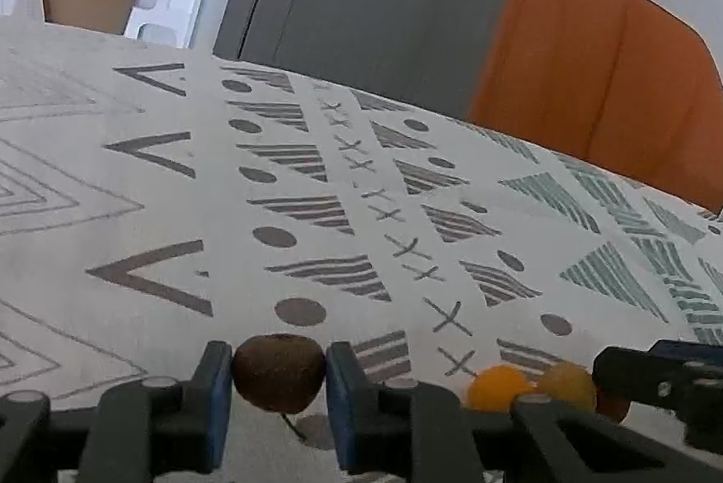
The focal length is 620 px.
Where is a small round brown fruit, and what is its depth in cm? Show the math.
Pixel: (277, 369)
Opposite edges: (279, 333), (279, 413)
Apparent span = 413 − 333 = 80 px
Actual span ≈ 1.8 cm
Distance = focal length × actual span ÷ apparent span = 620 × 1.8 ÷ 80 = 13.9 cm
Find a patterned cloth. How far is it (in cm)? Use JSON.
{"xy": [52, 209], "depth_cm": 22.5}
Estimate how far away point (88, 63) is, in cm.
33.3
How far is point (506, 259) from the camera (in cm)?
29.2
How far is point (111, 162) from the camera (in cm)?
26.1
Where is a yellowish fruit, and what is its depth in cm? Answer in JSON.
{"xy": [565, 381], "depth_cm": 20.9}
